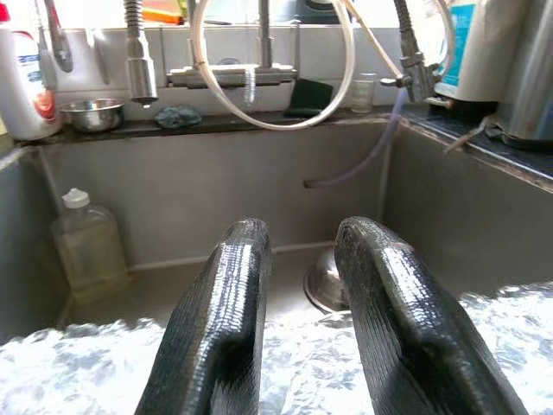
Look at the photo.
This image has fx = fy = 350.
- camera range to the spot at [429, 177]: 47.4 cm.
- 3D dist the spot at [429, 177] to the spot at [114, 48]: 47.8 cm.
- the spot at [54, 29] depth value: 44.5 cm.
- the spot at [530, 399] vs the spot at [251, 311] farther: The spot at [530, 399].
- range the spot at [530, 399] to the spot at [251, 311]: 10.7 cm.
